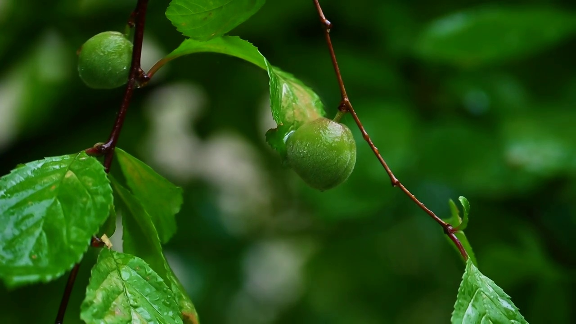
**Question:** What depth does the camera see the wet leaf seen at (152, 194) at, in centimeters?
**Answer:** Roughly 30.3 cm.

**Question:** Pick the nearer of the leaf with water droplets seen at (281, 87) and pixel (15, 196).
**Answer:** Pixel (15, 196).

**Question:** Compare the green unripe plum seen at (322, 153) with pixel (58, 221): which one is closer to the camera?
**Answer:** Pixel (58, 221).

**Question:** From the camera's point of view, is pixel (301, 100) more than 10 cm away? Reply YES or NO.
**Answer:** YES.

